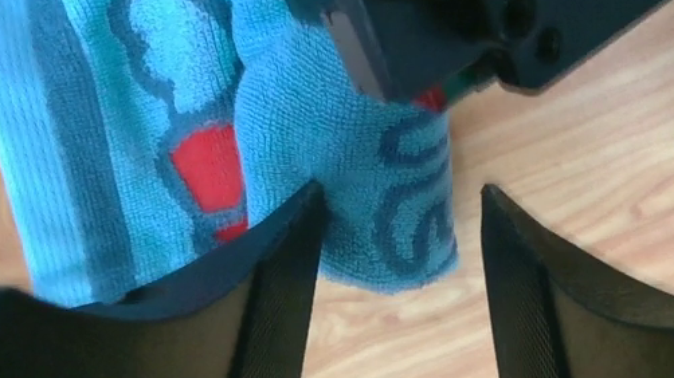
**Question:** Test item: indicate whether the blue cloth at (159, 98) is located left or right of the gripper.
**Answer:** left

**Question:** What is the forward (approach-axis) distance from the jaw tips to the blue cloth? I need it in m.
**Answer:** 0.016

